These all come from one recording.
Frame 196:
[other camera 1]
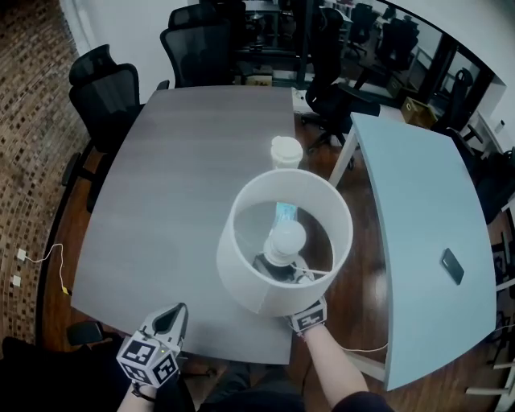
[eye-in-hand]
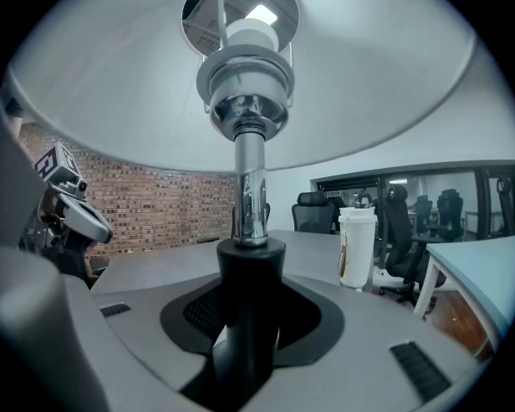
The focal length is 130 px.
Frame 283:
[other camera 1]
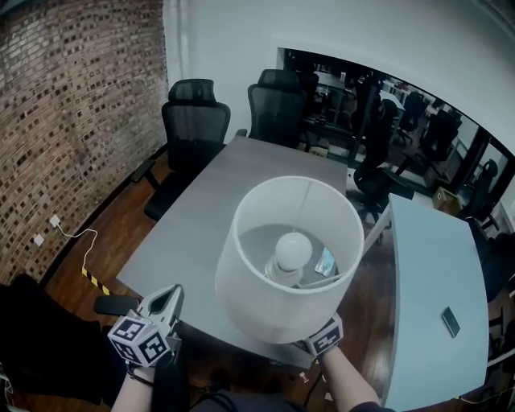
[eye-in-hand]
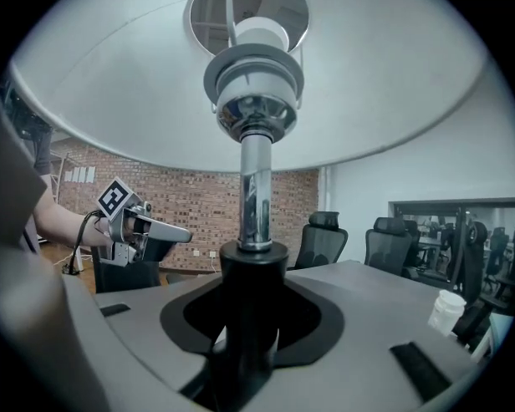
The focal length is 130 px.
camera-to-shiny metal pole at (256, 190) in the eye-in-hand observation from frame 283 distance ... 0.07 meters
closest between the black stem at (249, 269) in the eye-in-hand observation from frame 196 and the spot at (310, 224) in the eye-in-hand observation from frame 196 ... the black stem at (249, 269) in the eye-in-hand observation from frame 196
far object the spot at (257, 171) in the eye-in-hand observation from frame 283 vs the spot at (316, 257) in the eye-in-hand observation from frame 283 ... the spot at (316, 257) in the eye-in-hand observation from frame 283
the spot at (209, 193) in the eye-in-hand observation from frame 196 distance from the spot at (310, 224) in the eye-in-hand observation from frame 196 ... 1.67 meters
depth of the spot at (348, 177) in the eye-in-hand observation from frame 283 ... 1.75 meters
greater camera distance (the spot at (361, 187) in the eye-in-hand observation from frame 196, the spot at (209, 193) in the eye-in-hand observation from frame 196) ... the spot at (209, 193) in the eye-in-hand observation from frame 196
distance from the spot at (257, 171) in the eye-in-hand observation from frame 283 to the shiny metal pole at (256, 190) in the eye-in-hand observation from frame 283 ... 0.01 meters
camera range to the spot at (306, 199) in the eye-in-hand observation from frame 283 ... 2.35 meters
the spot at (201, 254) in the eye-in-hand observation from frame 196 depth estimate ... 0.53 meters
